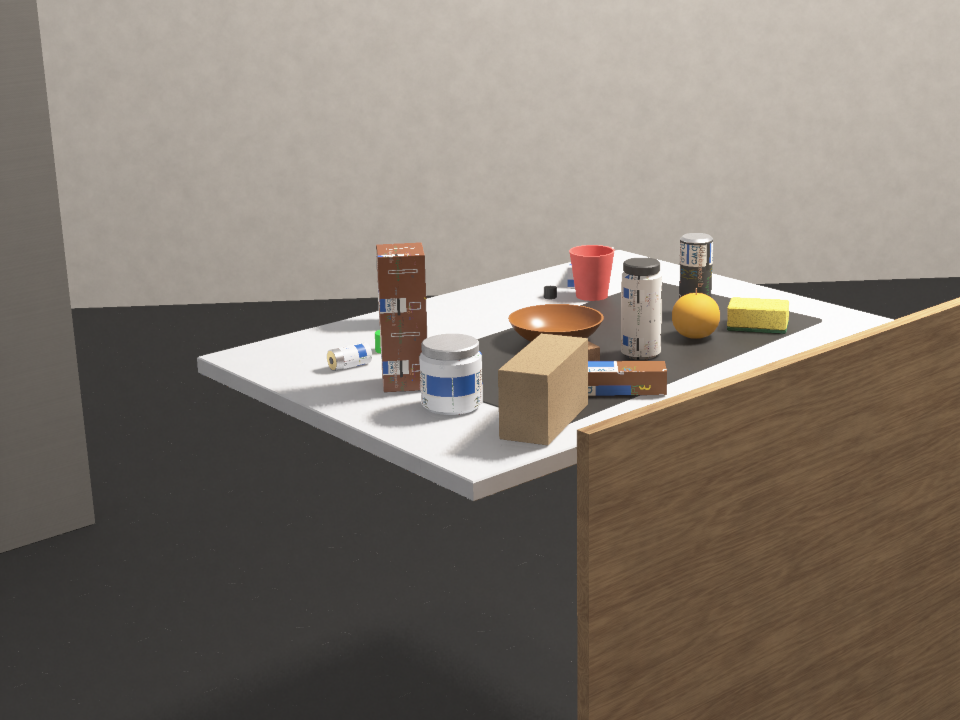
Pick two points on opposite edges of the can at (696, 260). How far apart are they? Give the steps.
True size ≈ 8.8 cm
Edge pixels: (696, 233), (696, 287)
Apparent size = 287 - 233 = 54 px
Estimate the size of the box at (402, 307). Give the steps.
True size ≈ 21.2 cm
Edge pixels: (399, 243), (406, 390)
Apparent size = sqrt((406 - 399)^2 + (390 - 243)^2) = 147 px
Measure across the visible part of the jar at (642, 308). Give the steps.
True size ≈ 5.8 cm
Edge pixels: (621, 308), (660, 308)
Apparent size = 660 - 621 = 39 px
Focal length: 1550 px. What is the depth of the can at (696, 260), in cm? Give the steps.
Depth = focal length * true size / apparent size = 1550 * 8.8 / 54 = 252.6 cm
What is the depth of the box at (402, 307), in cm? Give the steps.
Depth = focal length * true size / apparent size = 1550 * 21.2 / 147 = 223.5 cm
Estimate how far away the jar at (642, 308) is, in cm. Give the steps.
Depth = focal length * true size / apparent size = 1550 * 5.8 / 39 = 230.5 cm
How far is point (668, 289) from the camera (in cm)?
270.2
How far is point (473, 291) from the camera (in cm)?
272.7
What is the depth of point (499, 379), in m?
2.02
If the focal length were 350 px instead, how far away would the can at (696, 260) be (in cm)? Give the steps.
Depth = focal length * true size / apparent size = 350 * 8.8 / 54 = 57.0 cm
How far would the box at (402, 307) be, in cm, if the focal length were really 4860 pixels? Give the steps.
Depth = focal length * true size / apparent size = 4860 * 21.2 / 147 = 700.9 cm
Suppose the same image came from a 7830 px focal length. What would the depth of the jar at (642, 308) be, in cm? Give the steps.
Depth = focal length * true size / apparent size = 7830 * 5.8 / 39 = 1164.5 cm
